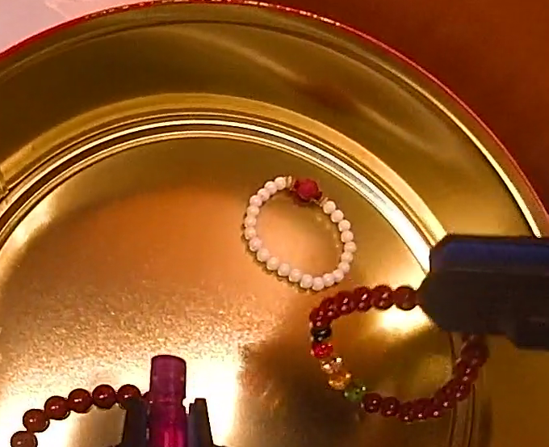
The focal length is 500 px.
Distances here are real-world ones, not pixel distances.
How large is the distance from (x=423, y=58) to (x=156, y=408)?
0.338 m

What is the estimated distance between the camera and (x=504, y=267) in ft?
0.354

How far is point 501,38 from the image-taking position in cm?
31.6

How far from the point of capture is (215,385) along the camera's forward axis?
0.652 ft

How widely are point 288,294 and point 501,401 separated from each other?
12.1 centimetres

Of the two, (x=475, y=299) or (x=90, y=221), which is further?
(x=90, y=221)

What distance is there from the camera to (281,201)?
0.809ft

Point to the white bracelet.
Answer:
(300, 233)

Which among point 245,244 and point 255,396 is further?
point 245,244

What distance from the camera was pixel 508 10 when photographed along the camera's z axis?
297 mm

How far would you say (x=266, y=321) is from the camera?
0.718 ft

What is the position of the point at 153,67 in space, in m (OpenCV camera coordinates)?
(-0.052, -0.072, 0.213)

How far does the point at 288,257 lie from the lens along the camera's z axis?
23.4cm

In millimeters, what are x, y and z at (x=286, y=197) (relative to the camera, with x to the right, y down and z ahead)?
(6, -13, 249)

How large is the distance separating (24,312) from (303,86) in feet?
0.545

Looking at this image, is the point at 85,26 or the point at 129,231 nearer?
the point at 85,26

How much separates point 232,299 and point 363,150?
108 millimetres

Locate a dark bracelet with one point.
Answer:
(339, 364)

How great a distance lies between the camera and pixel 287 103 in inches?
9.84
